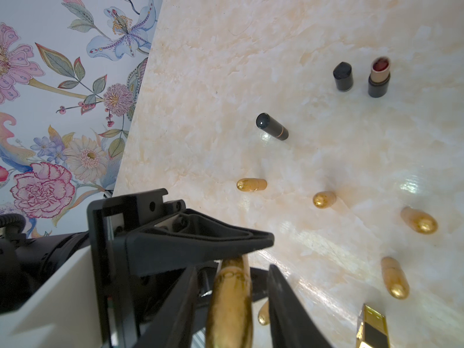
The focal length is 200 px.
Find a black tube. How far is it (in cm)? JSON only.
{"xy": [267, 124], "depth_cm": 24.3}
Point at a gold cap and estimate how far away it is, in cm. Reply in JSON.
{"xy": [421, 222], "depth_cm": 16.7}
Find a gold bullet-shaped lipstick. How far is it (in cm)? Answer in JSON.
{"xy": [229, 333], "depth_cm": 7.4}
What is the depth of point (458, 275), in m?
0.20
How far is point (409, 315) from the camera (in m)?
0.22
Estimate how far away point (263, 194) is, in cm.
32.6
